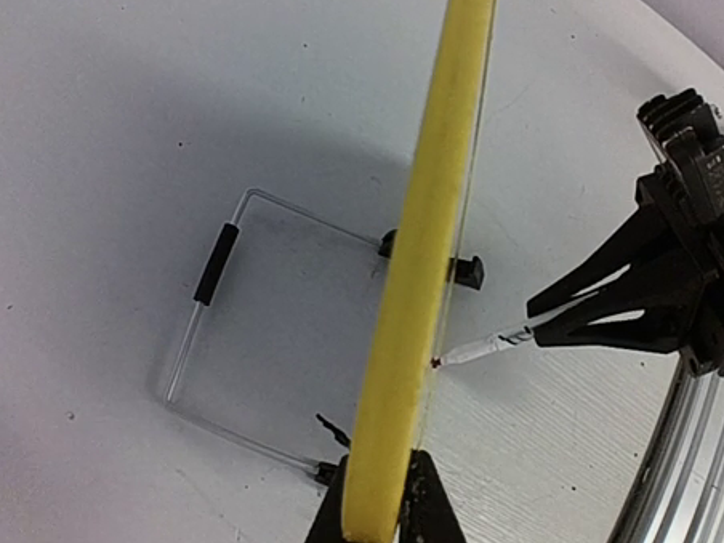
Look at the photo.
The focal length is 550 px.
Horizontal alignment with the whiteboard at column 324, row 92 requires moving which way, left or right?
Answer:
Left
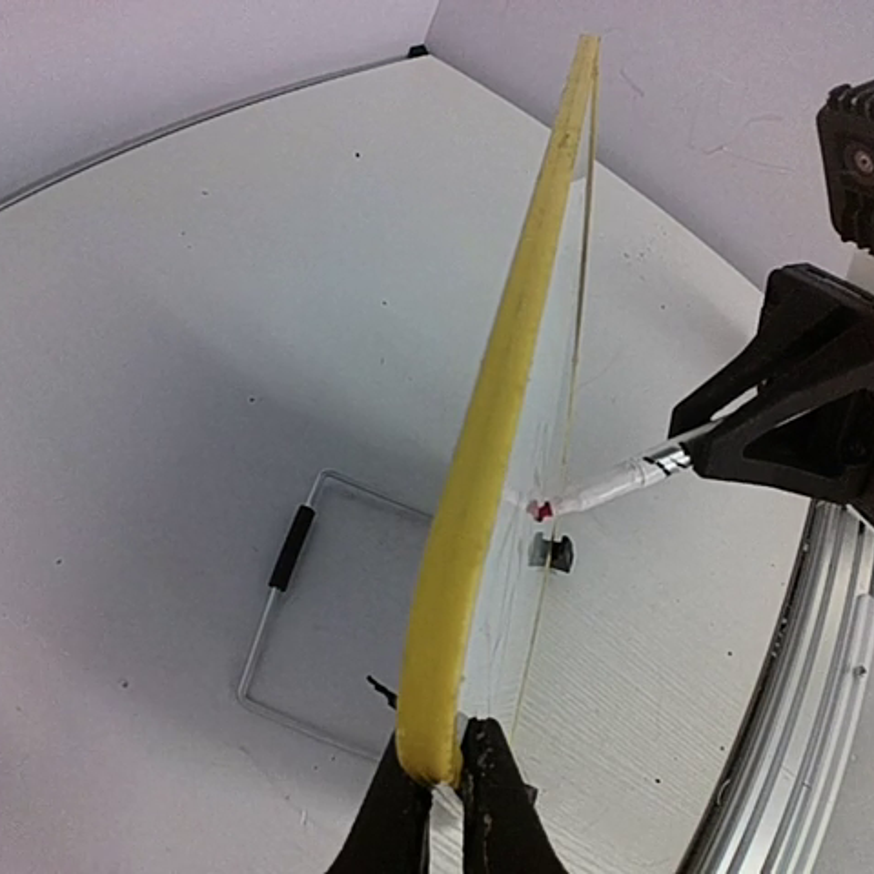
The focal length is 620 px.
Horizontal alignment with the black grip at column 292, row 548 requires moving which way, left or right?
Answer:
Left
